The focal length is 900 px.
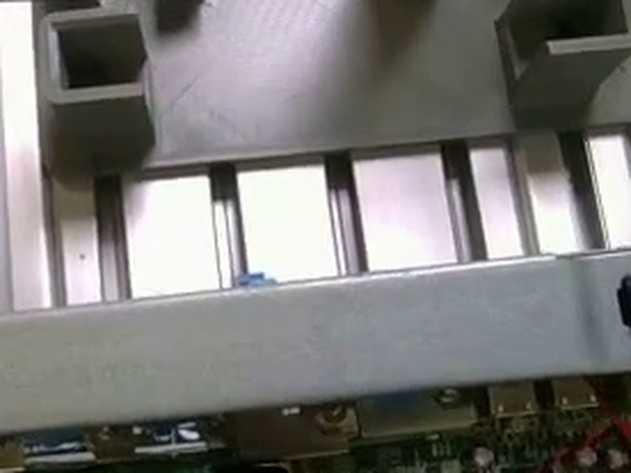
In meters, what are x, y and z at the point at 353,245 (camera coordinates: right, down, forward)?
(0.012, 0.003, 0.307)

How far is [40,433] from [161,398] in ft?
0.057

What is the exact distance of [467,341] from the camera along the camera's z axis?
12.4 cm

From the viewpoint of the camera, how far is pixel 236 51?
31.2 centimetres

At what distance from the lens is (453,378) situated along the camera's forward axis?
12.3 cm

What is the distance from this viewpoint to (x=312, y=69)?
31.3cm

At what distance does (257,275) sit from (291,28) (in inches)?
3.44

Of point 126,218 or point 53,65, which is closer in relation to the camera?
point 53,65

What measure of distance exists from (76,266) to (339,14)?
0.126m

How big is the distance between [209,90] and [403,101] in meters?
0.066

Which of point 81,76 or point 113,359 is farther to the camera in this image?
point 81,76

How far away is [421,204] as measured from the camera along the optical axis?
0.311 m

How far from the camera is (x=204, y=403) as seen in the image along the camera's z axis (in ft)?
0.387

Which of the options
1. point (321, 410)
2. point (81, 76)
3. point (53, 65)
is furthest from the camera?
point (81, 76)

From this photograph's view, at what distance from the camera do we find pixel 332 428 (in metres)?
0.162

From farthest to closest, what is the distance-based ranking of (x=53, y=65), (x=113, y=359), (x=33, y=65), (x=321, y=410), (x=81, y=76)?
(x=33, y=65)
(x=81, y=76)
(x=53, y=65)
(x=321, y=410)
(x=113, y=359)

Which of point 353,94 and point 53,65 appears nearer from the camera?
point 53,65

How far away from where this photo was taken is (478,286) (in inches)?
4.97

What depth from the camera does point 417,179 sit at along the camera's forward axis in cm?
31.3

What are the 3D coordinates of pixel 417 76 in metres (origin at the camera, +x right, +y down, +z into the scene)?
(0.034, -0.054, 0.317)

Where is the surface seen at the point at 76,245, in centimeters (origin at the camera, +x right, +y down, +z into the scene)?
(-8.0, 0.3, 29.4)

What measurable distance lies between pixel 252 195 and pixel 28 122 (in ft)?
0.269

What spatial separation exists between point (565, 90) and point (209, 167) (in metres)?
0.118
